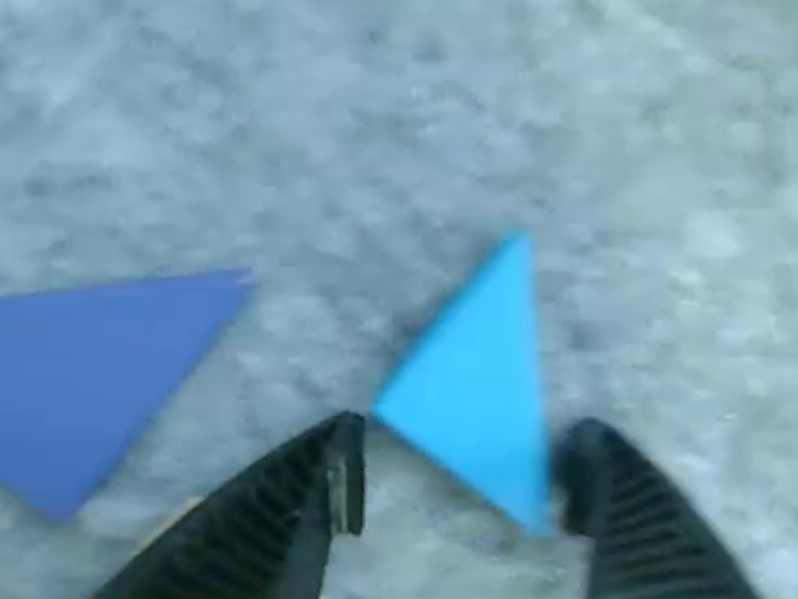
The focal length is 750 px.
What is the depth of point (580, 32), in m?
0.111
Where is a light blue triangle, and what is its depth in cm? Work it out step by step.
Position in the image: (459, 397)
Endpoints: (380, 396), (539, 383)
Size in the image = √((539 - 380)² + (396 - 383)²) = 160 px
Real size ≈ 2.3 cm
Distance = focal length × real size / size in the image = 750 × 2.3 / 160 = 10.8 cm
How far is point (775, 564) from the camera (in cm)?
12.3
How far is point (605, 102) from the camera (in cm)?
11.2
